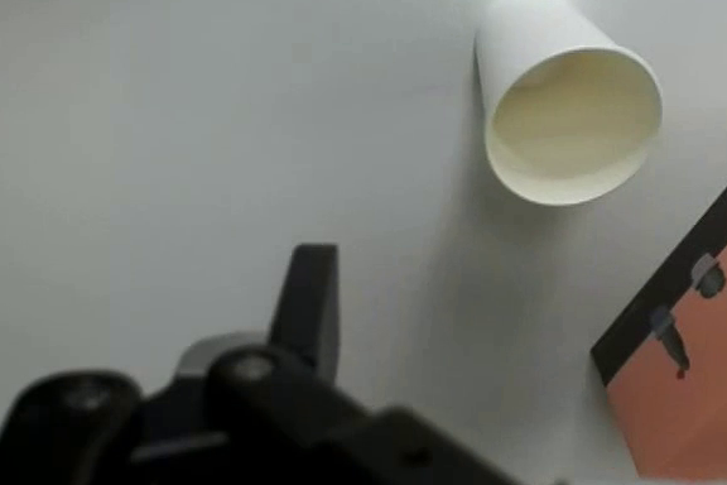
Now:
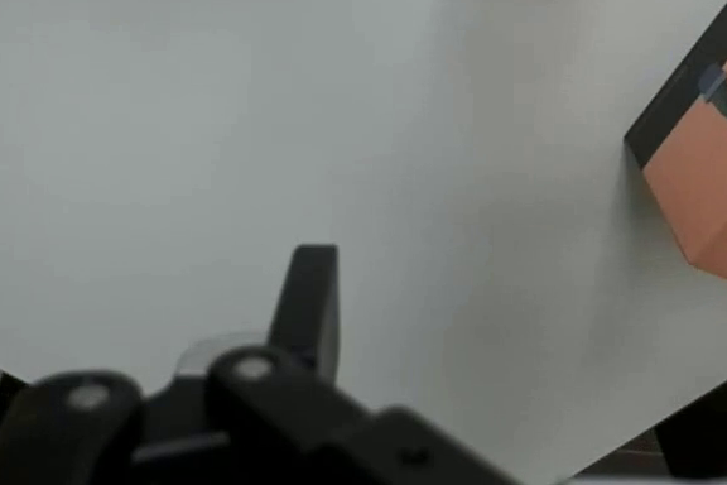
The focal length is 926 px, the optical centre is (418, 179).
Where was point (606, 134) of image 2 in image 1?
[573, 347]
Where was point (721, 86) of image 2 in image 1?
[668, 328]
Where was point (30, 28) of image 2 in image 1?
[91, 281]
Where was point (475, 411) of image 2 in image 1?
out of view
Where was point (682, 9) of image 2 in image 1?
[636, 254]
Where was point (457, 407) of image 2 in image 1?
out of view
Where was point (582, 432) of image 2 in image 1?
out of view
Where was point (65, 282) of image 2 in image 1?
hidden
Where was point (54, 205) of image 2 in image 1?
hidden
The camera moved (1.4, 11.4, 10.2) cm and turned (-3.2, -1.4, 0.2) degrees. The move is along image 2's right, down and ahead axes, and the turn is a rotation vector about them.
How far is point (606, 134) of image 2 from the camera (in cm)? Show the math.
Same point in image 1: (573, 347)
Lens distortion: small
Without the rotation = (573, 347) rotated by (3.2, 1.4, -0.2) degrees = (595, 294)
Parallax in y = 294 - 134 = 160 px
Pixels from centre = 294 - 179 = 115 px
Depth = (focal length × move down - pixels from centre × move ahead) / parallax = (926 × 11.4 - 115 × 10.2) / 160 = (10556.4 - 1173) / 160 = 9383.4 / 160 = 58.6 cm
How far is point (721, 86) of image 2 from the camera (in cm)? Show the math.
Same point in image 1: (668, 328)
Lens distortion: small
Without the rotation = (668, 328) rotated by (3.2, 1.4, -0.2) degrees = (691, 275)
Parallax in y = 275 - 86 = 189 px
Pixels from centre = 275 - 179 = 96 px
Depth = (focal length × move down - pixels from centre × move ahead) / parallax = (926 × 11.4 - 96 × 10.2) / 189 = (10556.4 - 979.2) / 189 = 9577.2 / 189 = 50.7 cm
